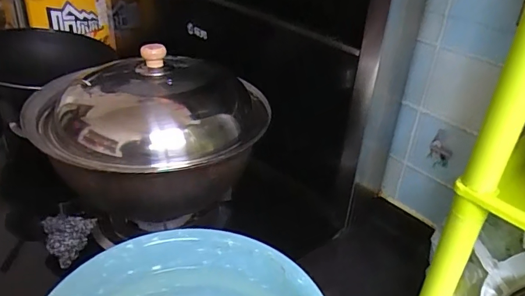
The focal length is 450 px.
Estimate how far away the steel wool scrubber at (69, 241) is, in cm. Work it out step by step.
Endpoints: (40, 222), (96, 222)
True span ≈ 8.6 cm
Span in pixels = 96 - 40 = 56 px
Depth = focal length × true span / span in pixels = 450 × 8.6 / 56 = 69.1 cm
